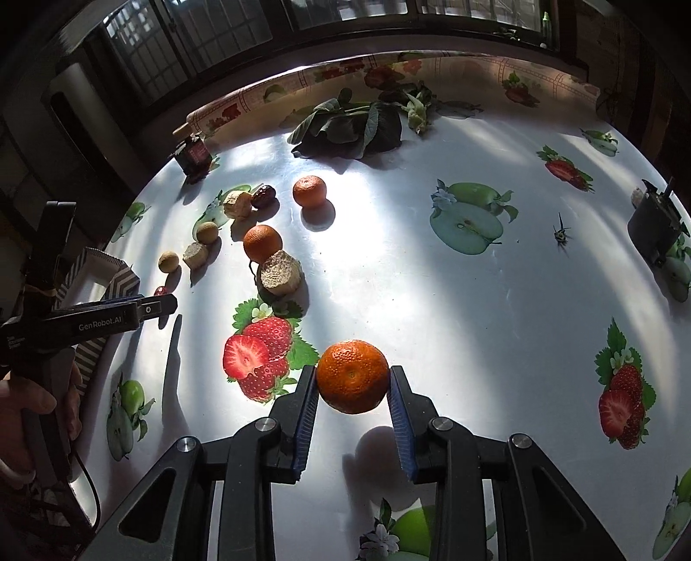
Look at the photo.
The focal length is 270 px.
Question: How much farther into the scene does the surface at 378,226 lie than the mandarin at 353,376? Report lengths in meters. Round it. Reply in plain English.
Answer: Seen from the camera, the surface at 378,226 lies further off than the mandarin at 353,376 by about 0.10 m.

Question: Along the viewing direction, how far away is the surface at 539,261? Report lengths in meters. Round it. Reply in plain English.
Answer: Relative to the camera, the surface at 539,261 sits at a depth of 0.16 m.

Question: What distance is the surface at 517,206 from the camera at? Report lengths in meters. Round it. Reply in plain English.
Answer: The surface at 517,206 sits 0.19 m from the camera.

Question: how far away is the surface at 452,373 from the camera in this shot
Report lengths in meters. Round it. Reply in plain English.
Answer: Relative to the camera, the surface at 452,373 sits at a depth of 0.14 m.

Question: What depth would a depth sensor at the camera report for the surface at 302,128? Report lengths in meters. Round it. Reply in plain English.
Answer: From where the picture was taken, the surface at 302,128 is about 0.28 m away.

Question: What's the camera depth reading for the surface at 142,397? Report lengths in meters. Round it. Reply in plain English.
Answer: The surface at 142,397 appears at a camera distance of 0.18 m.

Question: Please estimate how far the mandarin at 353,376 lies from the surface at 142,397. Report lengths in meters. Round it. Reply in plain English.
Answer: The mandarin at 353,376 and the surface at 142,397 sit about 0.21 m from each other.

